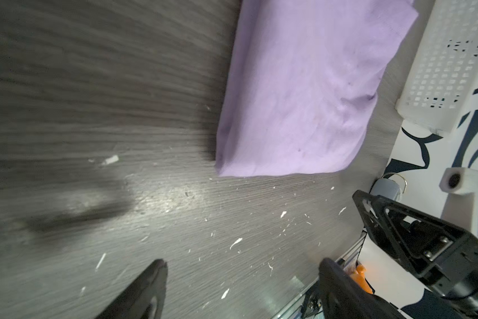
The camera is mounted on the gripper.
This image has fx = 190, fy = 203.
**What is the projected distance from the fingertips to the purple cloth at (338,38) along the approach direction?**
The purple cloth at (338,38) is 14 cm ahead.

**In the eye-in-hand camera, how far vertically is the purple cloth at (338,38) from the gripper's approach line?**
That's 10 cm up, gripper frame.

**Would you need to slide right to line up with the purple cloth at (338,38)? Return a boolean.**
True

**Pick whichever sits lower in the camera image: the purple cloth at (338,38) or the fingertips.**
The fingertips are lower in the camera image.

